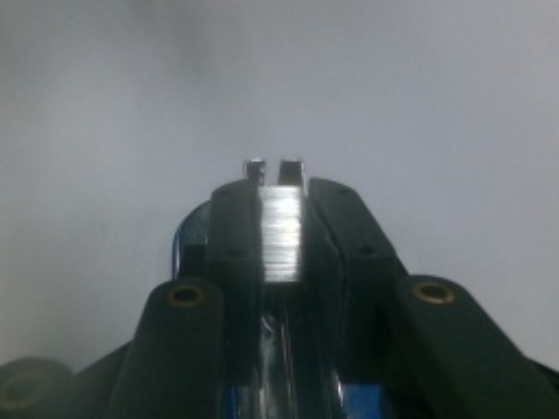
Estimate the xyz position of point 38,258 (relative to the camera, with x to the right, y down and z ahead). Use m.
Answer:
(-0.076, 0.016, 0.143)

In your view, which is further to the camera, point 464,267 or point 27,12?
point 27,12

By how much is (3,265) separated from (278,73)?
121 mm

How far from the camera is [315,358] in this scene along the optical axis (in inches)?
3.42

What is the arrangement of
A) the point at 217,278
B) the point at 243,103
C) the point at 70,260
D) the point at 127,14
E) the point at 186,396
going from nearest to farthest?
the point at 186,396 < the point at 217,278 < the point at 70,260 < the point at 243,103 < the point at 127,14

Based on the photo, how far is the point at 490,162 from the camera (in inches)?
6.80

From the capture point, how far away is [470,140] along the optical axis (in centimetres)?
17.7

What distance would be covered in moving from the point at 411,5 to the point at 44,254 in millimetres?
182

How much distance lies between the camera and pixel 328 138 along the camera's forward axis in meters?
0.173

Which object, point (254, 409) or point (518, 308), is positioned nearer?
point (254, 409)

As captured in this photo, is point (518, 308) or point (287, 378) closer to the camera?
point (287, 378)

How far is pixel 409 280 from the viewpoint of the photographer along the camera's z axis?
0.074 metres

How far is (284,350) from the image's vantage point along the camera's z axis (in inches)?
3.50

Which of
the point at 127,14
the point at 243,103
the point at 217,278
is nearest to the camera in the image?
the point at 217,278

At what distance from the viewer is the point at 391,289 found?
0.072 meters

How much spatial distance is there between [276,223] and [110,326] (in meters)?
0.070

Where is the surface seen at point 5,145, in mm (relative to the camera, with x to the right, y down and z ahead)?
(-99, -23, 163)

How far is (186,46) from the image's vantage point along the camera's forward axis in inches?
7.58

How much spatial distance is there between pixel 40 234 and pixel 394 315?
0.121 m

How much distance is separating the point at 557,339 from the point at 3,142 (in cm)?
19.1

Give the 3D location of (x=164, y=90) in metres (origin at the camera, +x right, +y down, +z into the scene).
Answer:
(-0.045, -0.046, 0.180)

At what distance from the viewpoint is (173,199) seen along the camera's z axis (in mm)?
157
